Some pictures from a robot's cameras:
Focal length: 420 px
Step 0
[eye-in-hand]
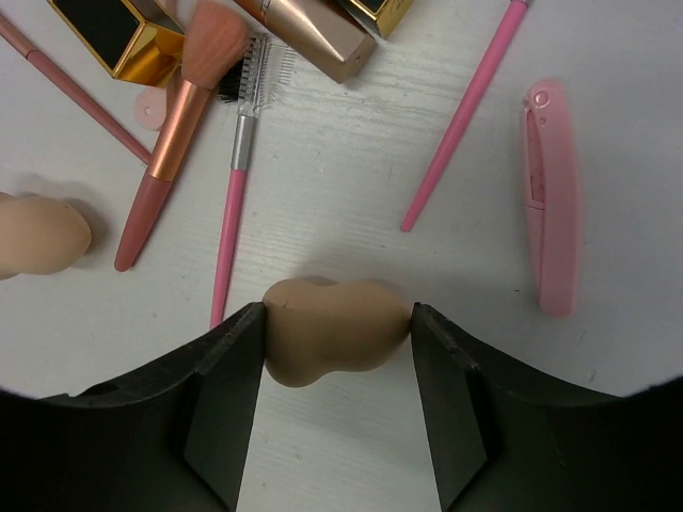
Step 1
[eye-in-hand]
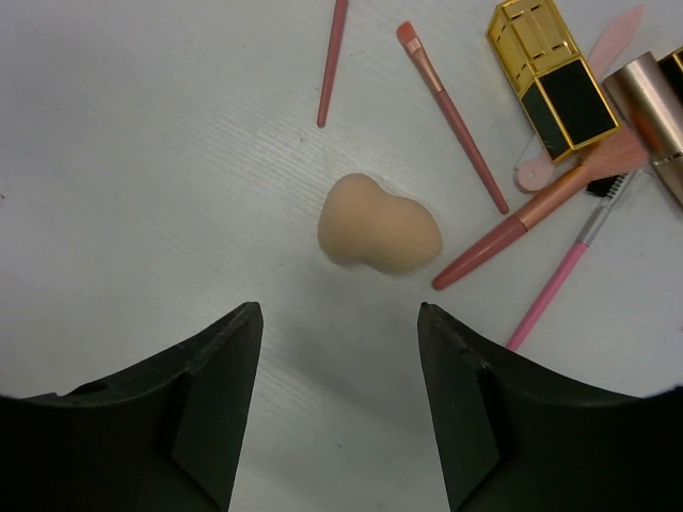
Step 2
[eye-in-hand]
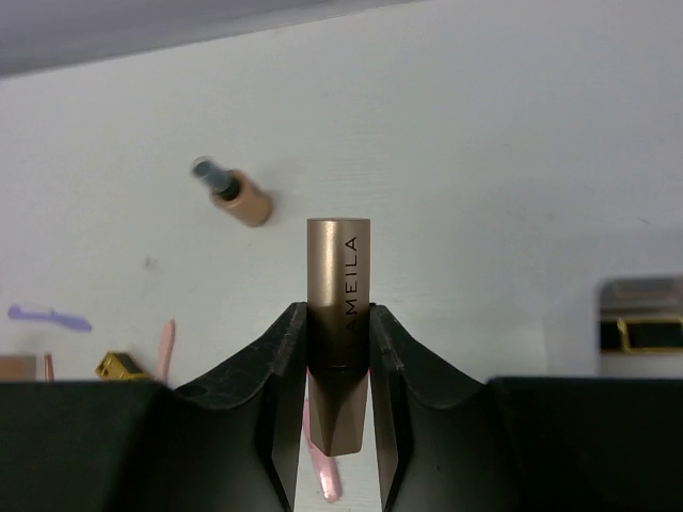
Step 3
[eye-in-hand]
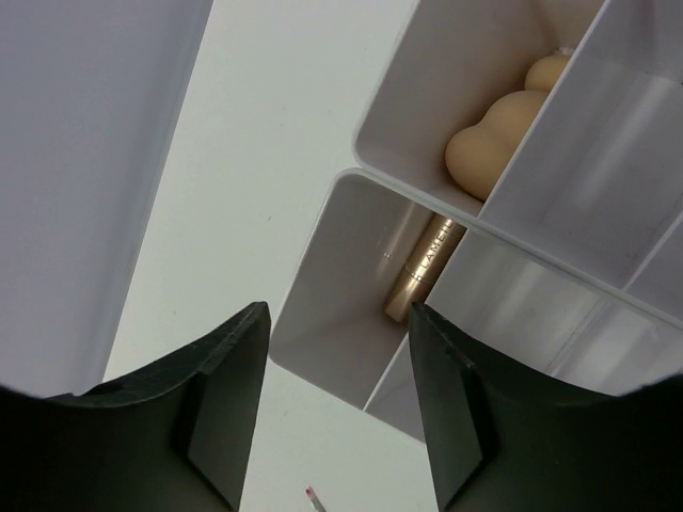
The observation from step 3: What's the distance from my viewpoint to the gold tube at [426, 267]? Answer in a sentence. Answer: By my estimate, the gold tube at [426, 267] is 22.1 cm from the camera.
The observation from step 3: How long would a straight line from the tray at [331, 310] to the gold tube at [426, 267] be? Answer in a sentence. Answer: The distance separating the tray at [331, 310] and the gold tube at [426, 267] is roughly 5.6 cm.
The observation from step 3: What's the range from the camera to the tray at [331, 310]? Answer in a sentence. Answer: The estimated depth of the tray at [331, 310] from the camera is 20.9 cm.
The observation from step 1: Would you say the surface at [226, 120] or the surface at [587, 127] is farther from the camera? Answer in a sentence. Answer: In terms of distance to the camera, between the surface at [226, 120] and the surface at [587, 127] the larger belongs to the surface at [226, 120].
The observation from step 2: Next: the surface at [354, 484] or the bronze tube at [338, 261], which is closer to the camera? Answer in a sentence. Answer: The nearer to the camera, of the surface at [354, 484] and the bronze tube at [338, 261], is the bronze tube at [338, 261].
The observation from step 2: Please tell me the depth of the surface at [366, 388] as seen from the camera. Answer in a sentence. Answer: The camera is separated from the surface at [366, 388] by 14.3 cm.
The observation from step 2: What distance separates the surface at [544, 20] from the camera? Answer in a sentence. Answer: From where the picture was taken, the surface at [544, 20] is about 37.5 cm away.
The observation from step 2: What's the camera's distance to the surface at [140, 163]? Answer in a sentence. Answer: The z-distance from the camera to the surface at [140, 163] is 44.8 cm.
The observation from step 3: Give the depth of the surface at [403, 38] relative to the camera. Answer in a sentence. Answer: The distance from the camera to the surface at [403, 38] is 13.8 cm.
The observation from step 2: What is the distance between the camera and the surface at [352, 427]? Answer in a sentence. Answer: In camera coordinates, the surface at [352, 427] has a depth of 14.1 cm.
